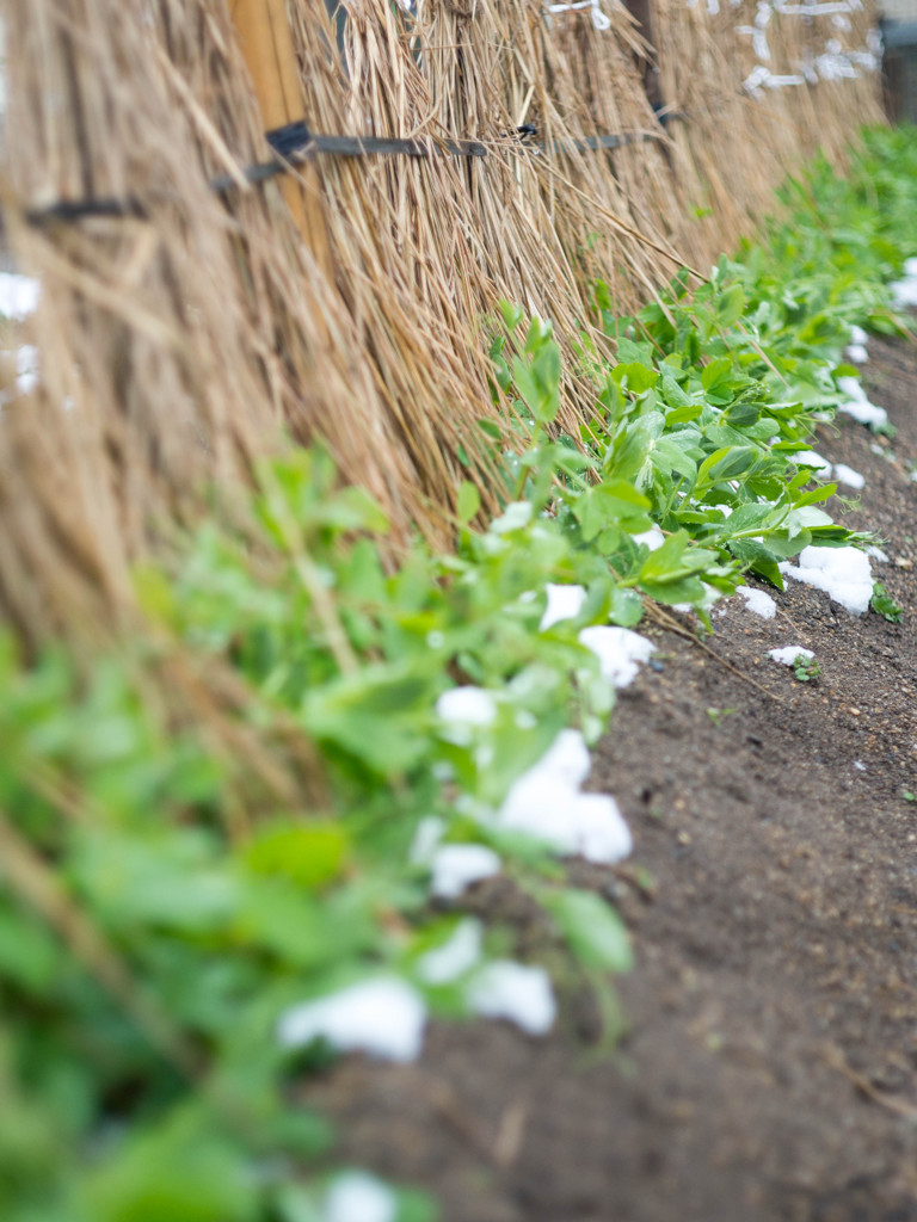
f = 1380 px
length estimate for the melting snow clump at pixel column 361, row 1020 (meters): 0.068
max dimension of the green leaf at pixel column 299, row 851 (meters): 0.046
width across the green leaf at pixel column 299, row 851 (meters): 0.028
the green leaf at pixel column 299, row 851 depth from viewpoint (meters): 0.626
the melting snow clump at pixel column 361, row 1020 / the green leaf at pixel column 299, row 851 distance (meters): 0.084
